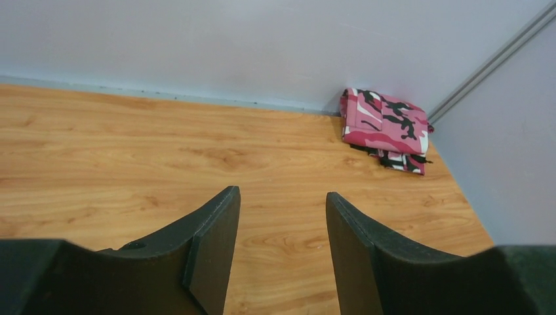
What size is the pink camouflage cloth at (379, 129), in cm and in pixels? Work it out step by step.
Actual size ≈ 23.2 cm
Edges: (345, 120), (428, 142)
Size in the image = √((428 - 345)² + (142 - 120)²) = 86 px
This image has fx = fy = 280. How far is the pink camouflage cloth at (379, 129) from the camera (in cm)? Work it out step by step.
Depth = focal length × actual size / size in the image = 280 × 23.2 / 86 = 75.5 cm
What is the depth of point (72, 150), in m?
0.468
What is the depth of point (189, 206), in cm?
48.8
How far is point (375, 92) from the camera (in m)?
0.770
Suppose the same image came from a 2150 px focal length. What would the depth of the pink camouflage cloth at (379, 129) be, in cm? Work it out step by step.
Depth = focal length × actual size / size in the image = 2150 × 23.2 / 86 = 580.0 cm
